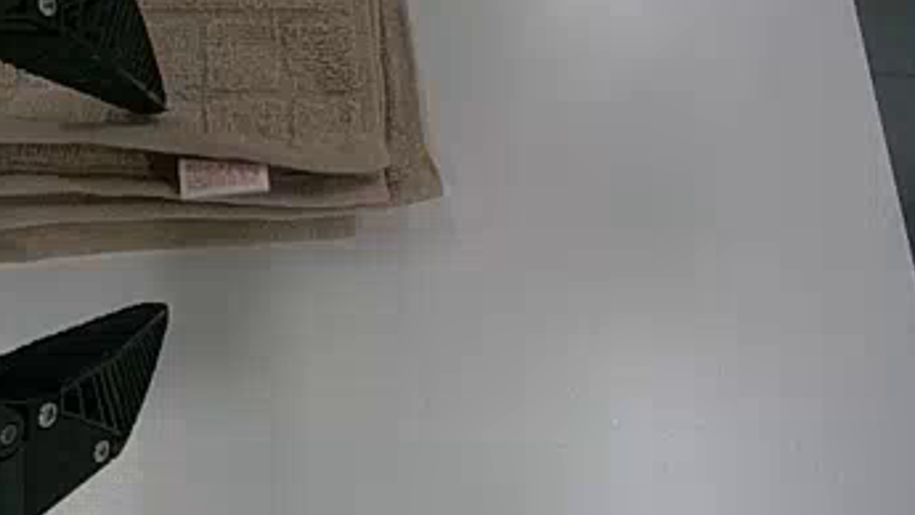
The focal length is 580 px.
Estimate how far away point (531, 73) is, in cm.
24.5
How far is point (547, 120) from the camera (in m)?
0.241
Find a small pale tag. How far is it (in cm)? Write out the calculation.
Position in the image: (210, 179)
Edge pixels: (181, 180), (269, 180)
Span in pixels = 269 - 181 = 88 px
Real span ≈ 2.8 cm
Depth = focal length * real span / span in pixels = 580 * 2.8 / 88 = 18.5 cm
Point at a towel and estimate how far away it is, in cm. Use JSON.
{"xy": [41, 173], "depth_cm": 17.6}
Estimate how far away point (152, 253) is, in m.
0.203
